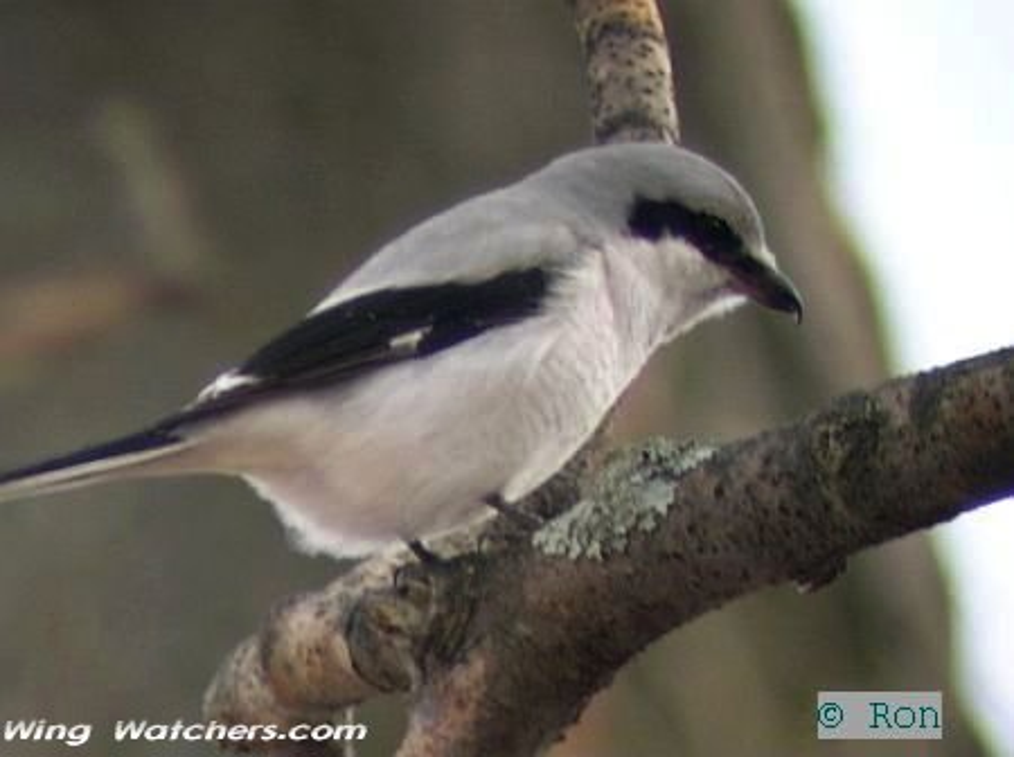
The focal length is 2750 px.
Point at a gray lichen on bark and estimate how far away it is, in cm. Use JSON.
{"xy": [620, 501], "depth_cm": 62.3}
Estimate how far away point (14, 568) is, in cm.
84.8
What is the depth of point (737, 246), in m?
0.788
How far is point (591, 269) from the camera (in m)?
0.762
